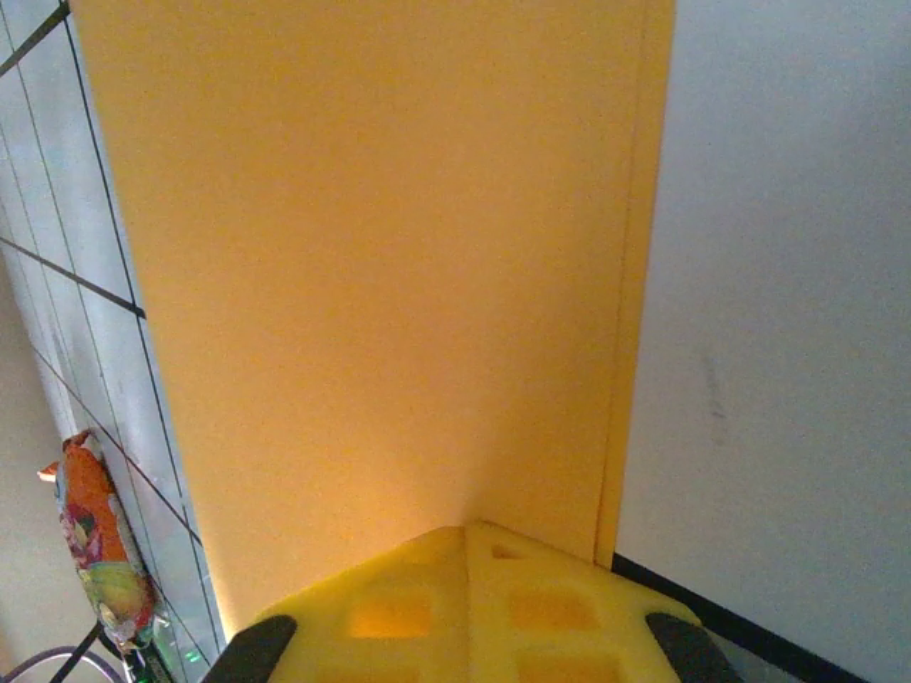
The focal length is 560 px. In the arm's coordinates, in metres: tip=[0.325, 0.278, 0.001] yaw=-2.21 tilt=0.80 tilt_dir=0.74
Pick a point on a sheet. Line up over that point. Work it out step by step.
Sheet: pixel (385, 271)
Where the gripper would land: (467, 555)
Error right in the image ≈ -0.014 m
Error up in the image ≈ 0.046 m
Image right, in the arm's axes = (cos(yaw), sin(yaw)) = (cos(-2.21), sin(-2.21)) = (-0.597, -0.803)
Image up, in the arm's axes = (-sin(yaw), cos(yaw)) = (0.803, -0.597)
Move = error right × image right + error up × image up = -0.014 × (-0.597, -0.803) + 0.046 × (0.803, -0.597) = (0.045, -0.016) m
Goal = tip + move = (0.325, 0.278) + (0.045, -0.016) = (0.370, 0.262) m
Length of the move = √(0.045² + (-0.016)²) = 0.048 m
Lined up already (within 0.02 m)? 0.048 ≥ 0.02, so no
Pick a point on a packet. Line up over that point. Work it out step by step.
Packet: pixel (97, 548)
Where the gripper would land: (467, 555)
Error right in the image ≈ -0.322 m
Error up in the image ≈ -0.169 m
Image right, in the arm's axes = (cos(yaw), sin(yaw)) = (cos(-2.21), sin(-2.21)) = (-0.597, -0.803)
Image up, in the arm's axes = (-sin(yaw), cos(yaw)) = (0.803, -0.597)
Move = error right × image right + error up × image up = -0.322 × (-0.597, -0.803) + (-0.169) × (0.803, -0.597) = (0.057, 0.359) m
Goal = tip + move = (0.325, 0.278) + (0.057, 0.359) = (0.382, 0.637) m
Length of the move = √(0.057² + 0.359²) = 0.363 m
Lined up already (within 0.02 m)? 0.363 ≥ 0.02, so no
